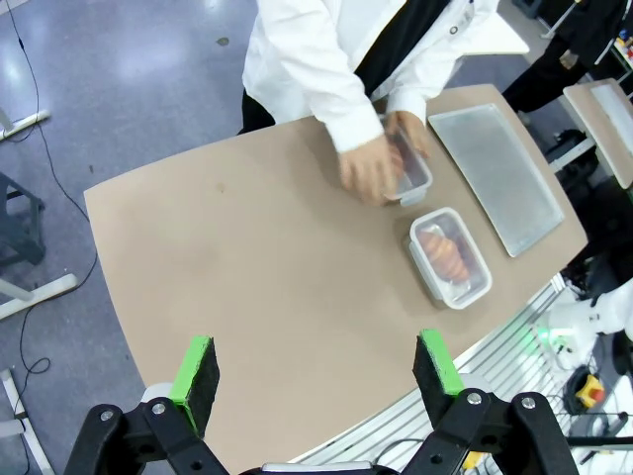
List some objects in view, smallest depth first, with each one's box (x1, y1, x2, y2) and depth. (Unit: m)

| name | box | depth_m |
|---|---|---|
| croissant | [417, 232, 470, 283] | 0.680 |
| yellow emergency stop button | [576, 374, 605, 409] | 0.795 |
| translucent plastic tray | [428, 104, 564, 257] | 0.841 |
| gray plastic stool | [0, 172, 45, 266] | 1.132 |

